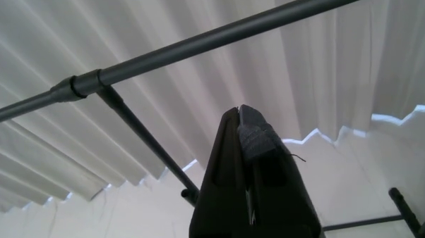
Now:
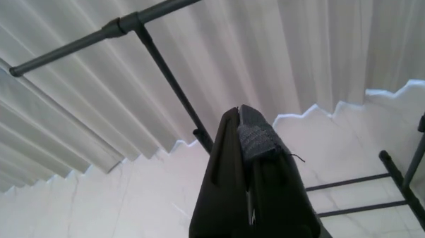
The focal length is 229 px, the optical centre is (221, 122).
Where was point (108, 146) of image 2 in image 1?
[90, 172]
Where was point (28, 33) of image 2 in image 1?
out of view
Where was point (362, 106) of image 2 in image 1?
[367, 133]
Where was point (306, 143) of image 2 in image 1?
[308, 174]
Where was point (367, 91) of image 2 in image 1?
[373, 117]
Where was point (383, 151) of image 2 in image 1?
[394, 189]
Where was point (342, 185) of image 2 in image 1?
[349, 227]
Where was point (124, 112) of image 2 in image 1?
[107, 138]
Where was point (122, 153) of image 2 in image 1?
[106, 180]
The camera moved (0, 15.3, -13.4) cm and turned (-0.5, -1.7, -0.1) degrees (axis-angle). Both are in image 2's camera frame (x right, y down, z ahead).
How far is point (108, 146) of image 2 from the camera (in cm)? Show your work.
Same point in image 1: (90, 172)
Lens distortion: small
Without the rotation = (90, 172) rotated by (0.5, 1.7, 0.1) degrees = (99, 169)
Parallax in y = 169 − 146 = 23 px
Pixels from centre = 169 − 122 = 47 px
Depth = (focal length × move down − pixels from centre × move ahead) / parallax = (229 × 15.3 − 47 × (-13.4)) / 23 = (3503.7 − (-629.8)) / 23 = 4133.5 / 23 = 179.7 cm
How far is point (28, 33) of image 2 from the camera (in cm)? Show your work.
Same point in image 1: out of view, so can't triangulate
Estimated depth ≈ 112.6 cm
